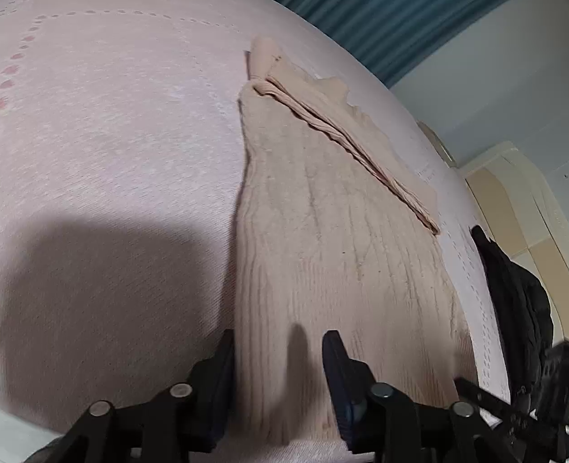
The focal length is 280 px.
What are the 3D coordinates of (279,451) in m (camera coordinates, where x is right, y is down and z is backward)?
(-0.002, 0.098, -0.096)

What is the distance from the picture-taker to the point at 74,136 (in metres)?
0.12

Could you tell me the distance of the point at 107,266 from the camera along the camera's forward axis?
3.95 inches

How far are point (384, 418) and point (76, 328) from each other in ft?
0.36

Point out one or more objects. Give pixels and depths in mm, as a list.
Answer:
- beige knit garment (331, 234): 201 mm

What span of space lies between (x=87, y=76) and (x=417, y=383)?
34.1cm

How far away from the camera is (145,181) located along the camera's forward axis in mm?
136

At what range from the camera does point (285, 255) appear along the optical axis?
15.6 cm

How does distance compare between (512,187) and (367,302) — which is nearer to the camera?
(367,302)

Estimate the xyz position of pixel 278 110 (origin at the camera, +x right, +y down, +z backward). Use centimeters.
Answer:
(-0.6, -12.6, -26.8)

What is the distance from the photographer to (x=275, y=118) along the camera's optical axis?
0.25m

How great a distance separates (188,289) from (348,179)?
20.9 centimetres

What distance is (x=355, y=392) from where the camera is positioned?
0.237 feet

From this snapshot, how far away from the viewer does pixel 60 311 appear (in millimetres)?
78

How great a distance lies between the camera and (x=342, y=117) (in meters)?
0.34

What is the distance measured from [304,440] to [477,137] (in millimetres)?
2611

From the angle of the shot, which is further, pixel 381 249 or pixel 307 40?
pixel 307 40

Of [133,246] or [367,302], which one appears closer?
[133,246]
